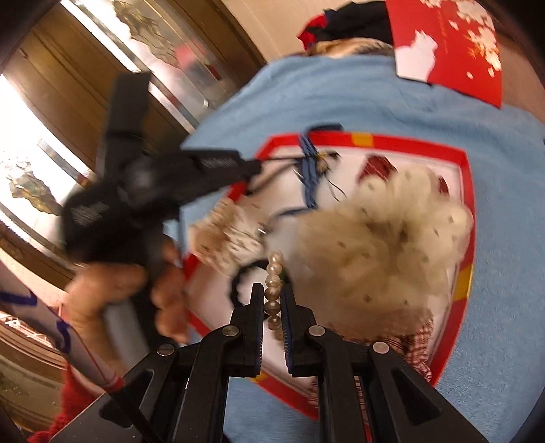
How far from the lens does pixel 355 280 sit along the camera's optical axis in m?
0.116

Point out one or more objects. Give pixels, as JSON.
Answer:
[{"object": "pearl strand", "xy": [274, 283]}]

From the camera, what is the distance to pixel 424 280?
9.2 cm

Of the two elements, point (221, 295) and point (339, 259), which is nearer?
point (339, 259)

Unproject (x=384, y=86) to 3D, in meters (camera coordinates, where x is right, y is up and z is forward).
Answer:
(0.217, 0.280, 0.271)

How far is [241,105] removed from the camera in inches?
19.32

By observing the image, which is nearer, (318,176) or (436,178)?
(436,178)

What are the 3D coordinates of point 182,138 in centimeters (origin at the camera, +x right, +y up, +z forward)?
(-39.1, 44.5, 82.2)

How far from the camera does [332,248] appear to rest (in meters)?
0.125

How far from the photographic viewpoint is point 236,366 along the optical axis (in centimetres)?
6.3

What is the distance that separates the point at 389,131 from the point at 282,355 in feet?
0.933

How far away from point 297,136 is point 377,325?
24.2 centimetres

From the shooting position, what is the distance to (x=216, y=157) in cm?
10.0

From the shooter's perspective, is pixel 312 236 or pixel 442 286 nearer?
pixel 442 286

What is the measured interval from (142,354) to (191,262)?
15.1cm

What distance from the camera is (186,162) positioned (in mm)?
86

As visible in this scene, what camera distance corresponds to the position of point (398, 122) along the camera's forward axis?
213mm
